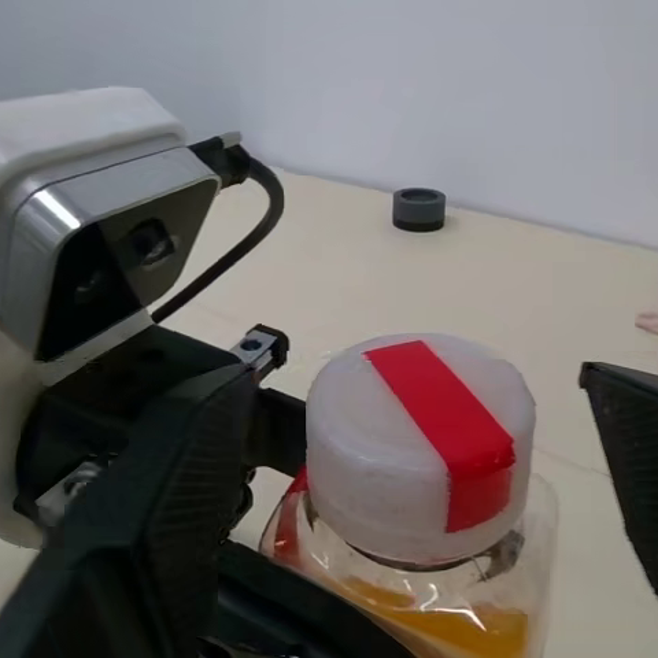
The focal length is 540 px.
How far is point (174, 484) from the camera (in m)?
0.065
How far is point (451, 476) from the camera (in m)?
0.083
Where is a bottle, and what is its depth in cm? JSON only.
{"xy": [416, 514], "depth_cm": 8.5}
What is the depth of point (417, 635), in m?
0.097
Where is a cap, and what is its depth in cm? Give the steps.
Position in the image: (421, 418)
Edge pixels: (421, 335), (421, 564)
Size in pixels = 564 - 335 = 229 px
Actual size ~ 4.2 cm
Distance from the camera = focal length * actual size / size in pixels = 540 * 4.2 / 229 = 9.9 cm
